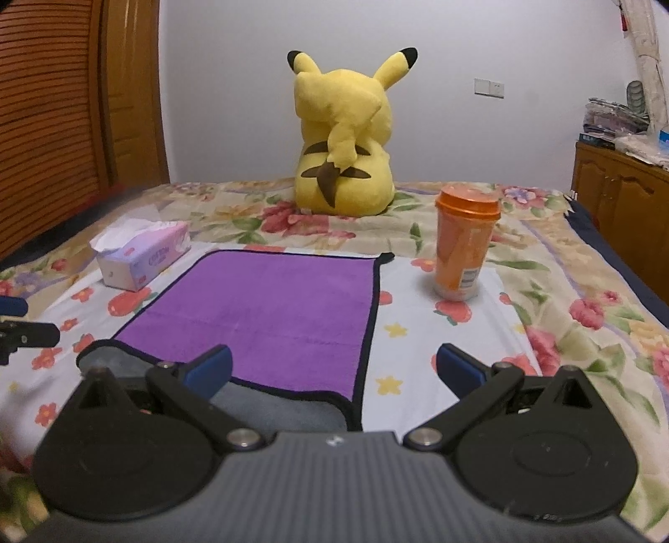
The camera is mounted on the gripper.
[INFO] estimated 3D distance, pixel (274, 345) to pixel (298, 287): 11.3 cm.
[INFO] more distant: pixel (274, 345) or pixel (298, 287): Pixel (298, 287).
[INFO] farther from lens, pixel (135, 343) or pixel (285, 85): Pixel (285, 85).
[INFO] 3D distance between pixel (573, 336) and pixel (285, 85): 171.0 cm.
[INFO] foreground pick, pixel (381, 268) vs pixel (573, 336): Pixel (573, 336).
[INFO] estimated depth of pixel (519, 326): 33.1 cm.
